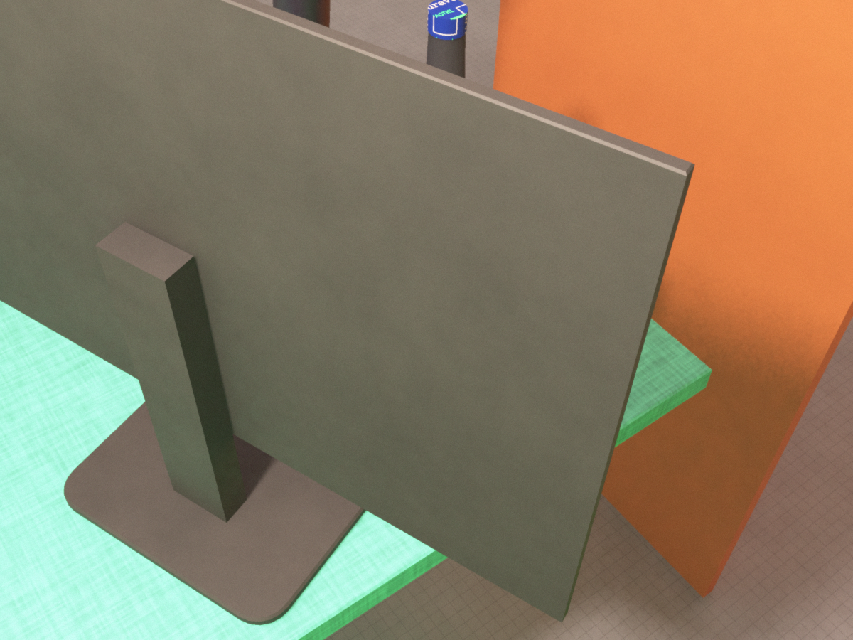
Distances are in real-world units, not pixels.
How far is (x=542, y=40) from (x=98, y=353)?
714 millimetres

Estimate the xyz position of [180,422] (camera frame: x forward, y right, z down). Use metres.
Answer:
(0.683, -0.173, 0.072)

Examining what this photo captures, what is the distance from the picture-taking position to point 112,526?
2.483ft

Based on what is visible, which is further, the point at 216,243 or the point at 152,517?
the point at 152,517

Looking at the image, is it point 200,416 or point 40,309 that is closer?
point 200,416

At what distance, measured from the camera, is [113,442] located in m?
0.809

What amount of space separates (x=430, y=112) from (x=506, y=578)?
34.0 cm

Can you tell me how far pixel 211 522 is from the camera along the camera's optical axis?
0.761 metres

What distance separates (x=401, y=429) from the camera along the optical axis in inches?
22.60

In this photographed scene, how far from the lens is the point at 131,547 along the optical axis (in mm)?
749

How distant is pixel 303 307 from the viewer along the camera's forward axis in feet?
1.797

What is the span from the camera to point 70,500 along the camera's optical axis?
2.532ft

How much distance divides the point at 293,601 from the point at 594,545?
89.8cm

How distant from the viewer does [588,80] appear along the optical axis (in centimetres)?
117.4

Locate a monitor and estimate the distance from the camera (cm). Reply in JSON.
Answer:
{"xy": [325, 291], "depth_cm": 52.5}

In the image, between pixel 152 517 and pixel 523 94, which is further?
pixel 523 94

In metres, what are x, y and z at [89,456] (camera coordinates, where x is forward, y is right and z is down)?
(0.800, -0.278, 0.112)

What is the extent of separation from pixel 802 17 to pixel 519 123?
0.633 m
